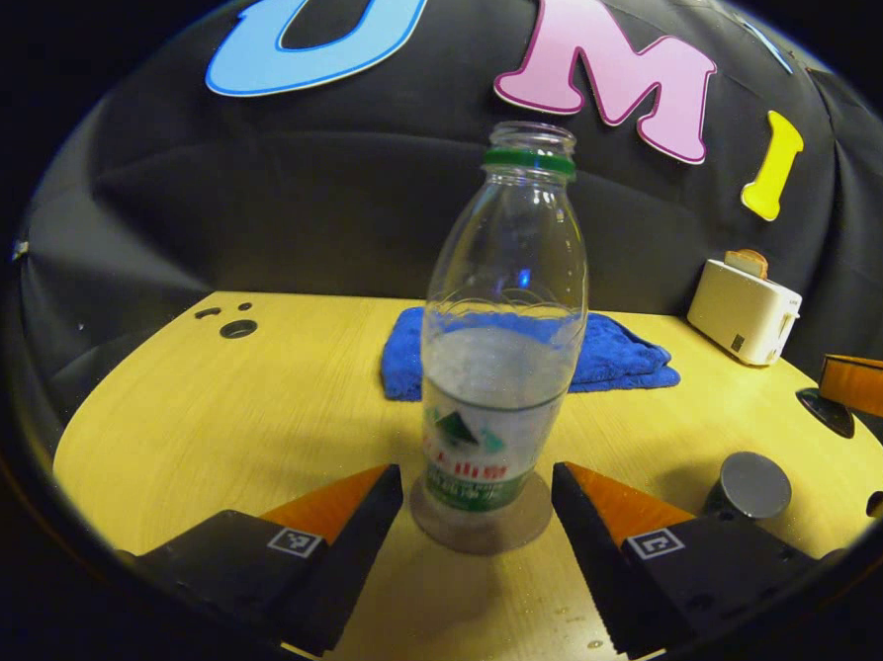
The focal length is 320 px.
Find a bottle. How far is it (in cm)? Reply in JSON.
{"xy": [503, 318], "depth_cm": 9.7}
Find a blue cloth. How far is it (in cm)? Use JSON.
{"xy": [622, 363], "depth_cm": 34.5}
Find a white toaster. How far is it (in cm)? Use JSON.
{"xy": [723, 316], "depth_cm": 45.4}
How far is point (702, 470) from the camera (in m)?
0.214
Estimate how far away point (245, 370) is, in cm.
26.6
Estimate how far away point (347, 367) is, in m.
0.304
